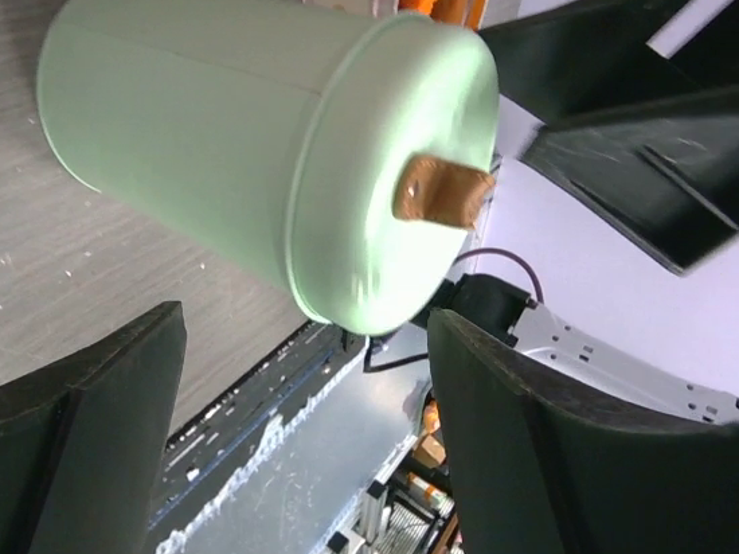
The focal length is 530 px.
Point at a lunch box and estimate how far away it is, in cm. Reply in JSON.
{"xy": [245, 144], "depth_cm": 15.0}
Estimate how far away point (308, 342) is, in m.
0.508
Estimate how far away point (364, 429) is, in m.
0.755
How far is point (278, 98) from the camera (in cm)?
14.6
